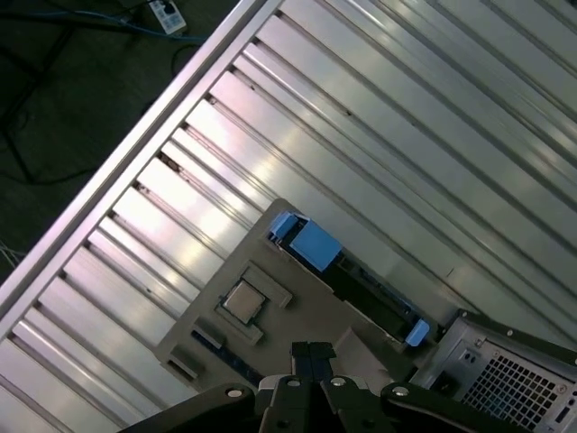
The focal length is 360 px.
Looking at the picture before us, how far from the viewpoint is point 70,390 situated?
1.190 ft

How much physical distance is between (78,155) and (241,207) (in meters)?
1.062

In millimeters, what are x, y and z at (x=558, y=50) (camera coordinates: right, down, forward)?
(303, -190, 394)

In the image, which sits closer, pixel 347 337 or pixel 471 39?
pixel 347 337

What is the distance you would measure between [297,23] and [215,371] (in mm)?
376

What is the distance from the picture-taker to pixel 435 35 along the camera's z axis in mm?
391

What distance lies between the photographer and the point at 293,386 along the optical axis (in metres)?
0.110

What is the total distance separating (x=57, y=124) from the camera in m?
1.187

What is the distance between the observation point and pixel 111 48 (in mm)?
1195

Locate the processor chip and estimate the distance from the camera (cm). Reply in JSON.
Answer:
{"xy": [242, 302], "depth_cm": 35.4}

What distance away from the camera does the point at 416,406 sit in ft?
0.331

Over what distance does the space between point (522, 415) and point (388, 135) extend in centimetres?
27.2

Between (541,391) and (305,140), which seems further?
(305,140)

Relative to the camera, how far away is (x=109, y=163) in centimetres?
37.2

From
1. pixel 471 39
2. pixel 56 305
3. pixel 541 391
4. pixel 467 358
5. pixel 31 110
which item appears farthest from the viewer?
pixel 31 110

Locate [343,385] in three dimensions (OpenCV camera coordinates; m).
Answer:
(0.018, 0.051, 0.111)

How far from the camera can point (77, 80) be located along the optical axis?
1.189 metres

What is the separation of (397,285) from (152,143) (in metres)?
0.297
